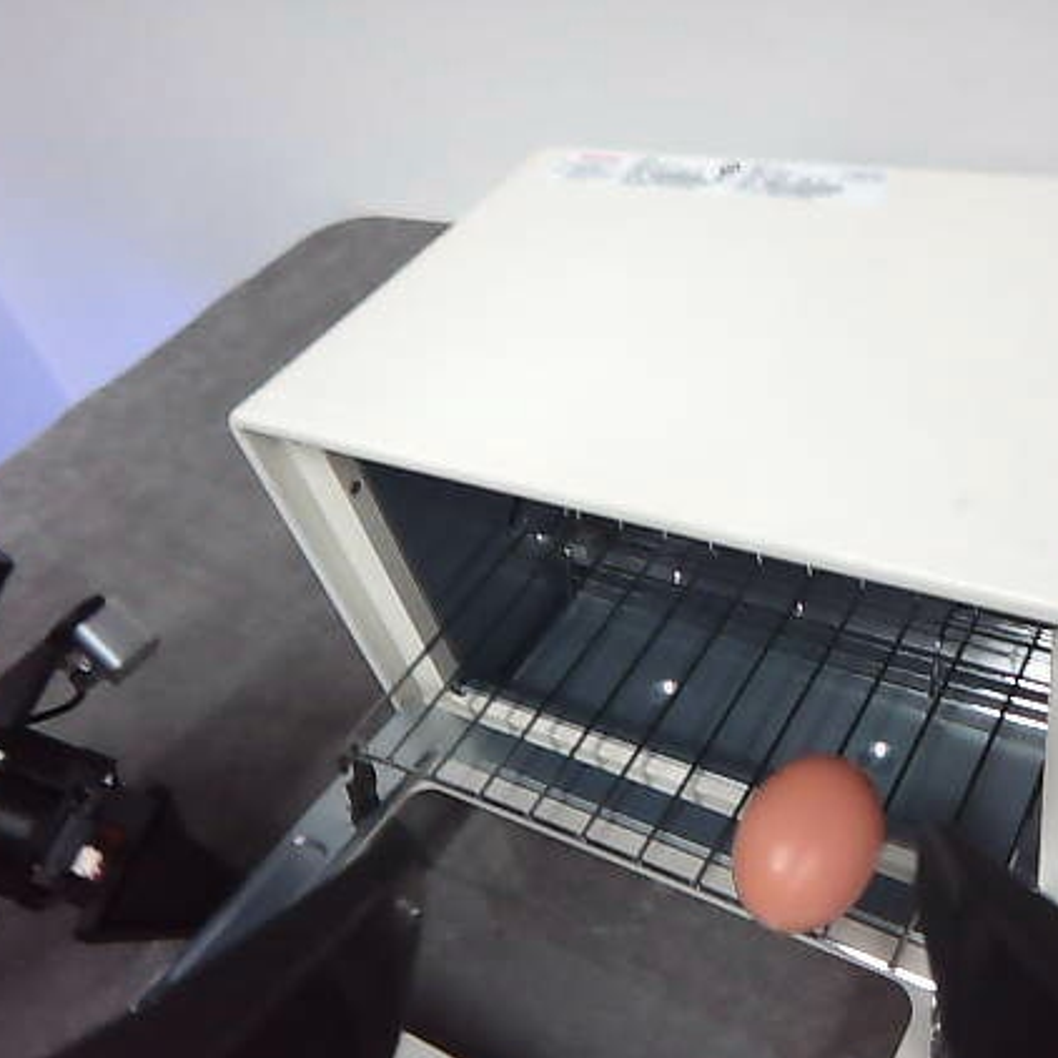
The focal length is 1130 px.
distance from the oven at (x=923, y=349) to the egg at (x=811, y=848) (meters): 0.155
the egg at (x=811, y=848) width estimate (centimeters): 4.6
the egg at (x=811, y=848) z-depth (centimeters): 33.8
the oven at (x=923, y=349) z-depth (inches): 13.6
